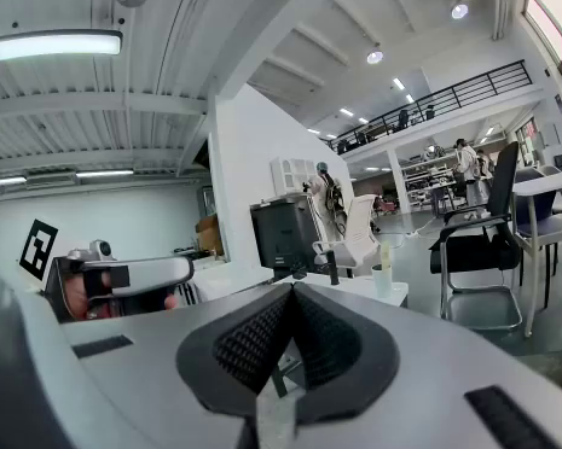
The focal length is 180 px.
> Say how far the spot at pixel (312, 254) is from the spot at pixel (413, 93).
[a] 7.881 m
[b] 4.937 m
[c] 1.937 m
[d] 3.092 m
[a]
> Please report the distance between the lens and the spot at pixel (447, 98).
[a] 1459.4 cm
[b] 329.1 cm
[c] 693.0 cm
[b]
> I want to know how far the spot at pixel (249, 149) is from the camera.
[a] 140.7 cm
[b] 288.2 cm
[b]
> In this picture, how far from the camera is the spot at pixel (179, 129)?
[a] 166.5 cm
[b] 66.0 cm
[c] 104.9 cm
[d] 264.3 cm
[d]
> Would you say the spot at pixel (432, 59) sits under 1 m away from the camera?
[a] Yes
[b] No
[b]
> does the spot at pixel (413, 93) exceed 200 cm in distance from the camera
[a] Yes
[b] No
[a]
